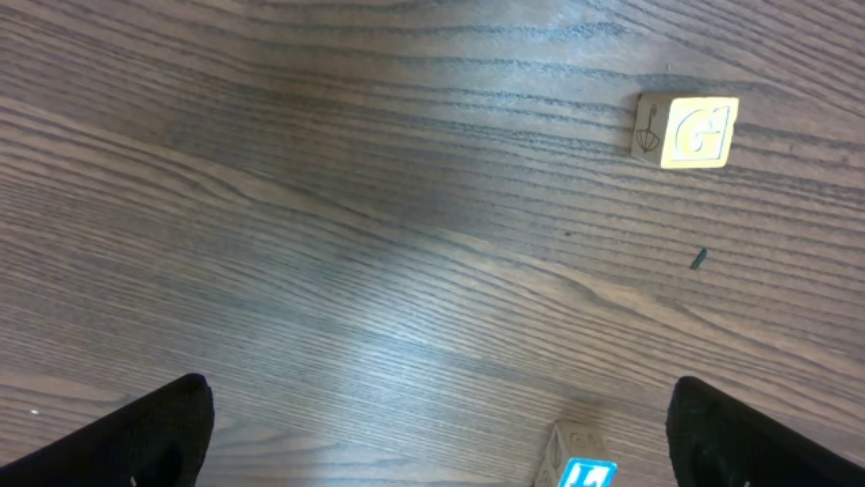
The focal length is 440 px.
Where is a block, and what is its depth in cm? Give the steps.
Pixel: (683, 127)
Endpoints: (682, 168), (687, 96)
Apparent size = sqrt((687 - 682)^2 + (168 - 96)^2) = 72 px
Real size: about 3.0 cm
Depth = focal length * real size / apparent size = 440 * 3.0 / 72 = 18.3 cm
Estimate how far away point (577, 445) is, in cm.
27.4
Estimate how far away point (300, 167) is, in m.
0.222
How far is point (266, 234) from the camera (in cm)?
23.5
